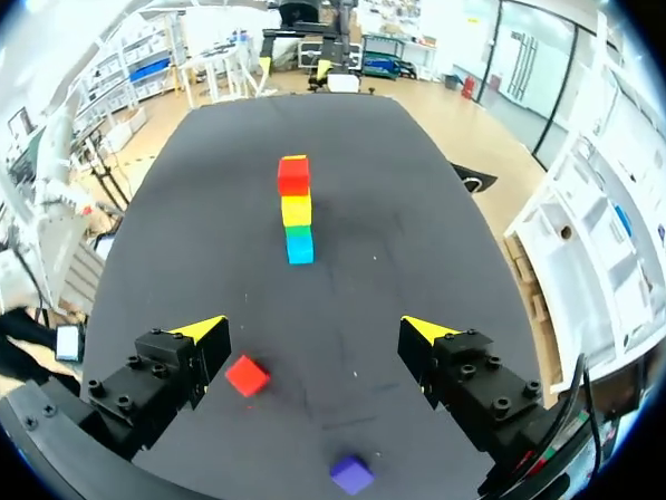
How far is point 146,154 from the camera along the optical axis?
1.754 m

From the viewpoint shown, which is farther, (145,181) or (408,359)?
(145,181)

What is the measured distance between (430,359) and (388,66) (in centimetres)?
449.1

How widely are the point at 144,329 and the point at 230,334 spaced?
0.422 feet

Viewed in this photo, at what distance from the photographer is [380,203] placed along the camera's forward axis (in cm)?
36.7

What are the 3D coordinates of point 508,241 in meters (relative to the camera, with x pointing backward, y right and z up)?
(-1.317, 1.226, 0.040)

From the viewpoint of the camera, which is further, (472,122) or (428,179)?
(472,122)

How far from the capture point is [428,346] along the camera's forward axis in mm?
77

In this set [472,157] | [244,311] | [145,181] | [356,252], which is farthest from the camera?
[472,157]

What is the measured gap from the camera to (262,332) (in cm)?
24.6

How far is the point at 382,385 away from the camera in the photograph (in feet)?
0.728

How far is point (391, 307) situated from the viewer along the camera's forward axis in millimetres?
274

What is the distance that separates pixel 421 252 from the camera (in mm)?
321

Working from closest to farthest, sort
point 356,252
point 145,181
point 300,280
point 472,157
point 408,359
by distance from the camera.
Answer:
point 408,359 → point 300,280 → point 356,252 → point 145,181 → point 472,157

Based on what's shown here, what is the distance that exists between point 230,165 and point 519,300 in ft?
1.852

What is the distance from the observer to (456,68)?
3.295 m

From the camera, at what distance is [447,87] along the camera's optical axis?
341.5cm

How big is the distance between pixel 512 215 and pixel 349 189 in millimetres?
1879

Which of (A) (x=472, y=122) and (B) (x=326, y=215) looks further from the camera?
(A) (x=472, y=122)

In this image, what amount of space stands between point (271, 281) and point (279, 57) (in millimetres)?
4254

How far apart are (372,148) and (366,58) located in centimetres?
389.0

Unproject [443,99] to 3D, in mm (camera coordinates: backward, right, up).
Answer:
(-2878, 1788, 2339)

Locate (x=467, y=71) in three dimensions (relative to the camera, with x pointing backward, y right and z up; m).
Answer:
(-3.095, 2.760, 3.473)
